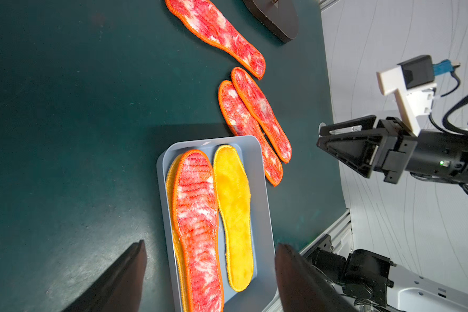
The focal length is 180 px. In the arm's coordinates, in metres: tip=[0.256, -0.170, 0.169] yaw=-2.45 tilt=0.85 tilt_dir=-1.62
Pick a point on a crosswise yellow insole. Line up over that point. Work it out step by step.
Crosswise yellow insole: at (231, 181)
Spot straight below the gripper: (133, 210)
Offset right in the picture ≈ 0.151 m
Offset up in the picture ≈ 0.032 m
Picture right, in the arm's axes = (cos(yaw), sin(yaw)) = (cos(-2.45), sin(-2.45)) = (-0.770, -0.638)
Picture up, in the arm's axes = (-sin(yaw), cos(yaw)) = (0.638, -0.770)
Move = offset right · picture right + offset up · picture up = 0.151 · (-0.770, -0.638) + 0.032 · (0.638, -0.770) = (-0.096, -0.121) m
New position = tip + move = (0.256, -0.170) + (-0.096, -0.121) = (0.160, -0.291) m
Length of the move = √((-0.096)² + (-0.121)²) = 0.154 m
Already lined up (within 0.02 m)? 0.154 ≥ 0.02, so no
